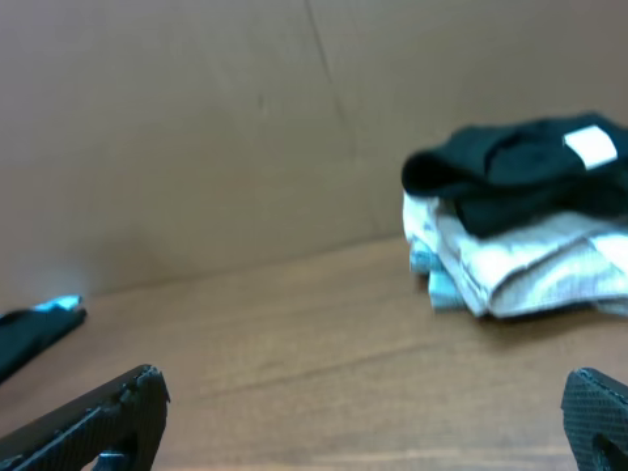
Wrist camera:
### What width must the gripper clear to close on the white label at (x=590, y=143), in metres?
Probably around 0.030 m.

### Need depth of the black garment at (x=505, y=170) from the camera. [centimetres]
Estimated at 35.3 cm.

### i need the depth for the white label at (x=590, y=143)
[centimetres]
It's about 34.0 cm away.

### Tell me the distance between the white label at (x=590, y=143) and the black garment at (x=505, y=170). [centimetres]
Around 6.9 cm.

